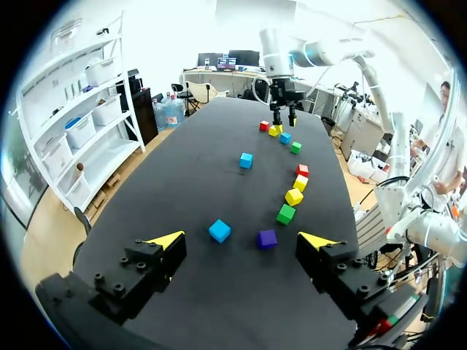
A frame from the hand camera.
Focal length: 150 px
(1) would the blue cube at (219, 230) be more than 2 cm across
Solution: yes
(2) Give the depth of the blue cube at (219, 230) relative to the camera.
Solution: about 27.9 cm
